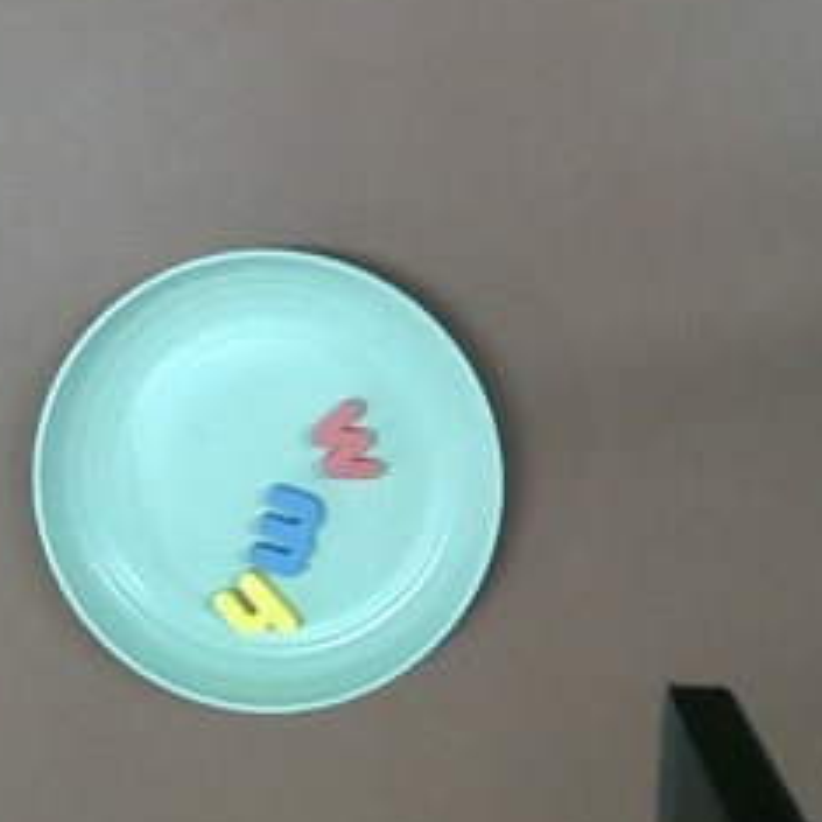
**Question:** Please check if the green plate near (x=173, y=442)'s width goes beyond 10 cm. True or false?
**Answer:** True.

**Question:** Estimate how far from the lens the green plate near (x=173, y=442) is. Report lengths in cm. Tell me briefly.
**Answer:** I'd say 59.4 cm.

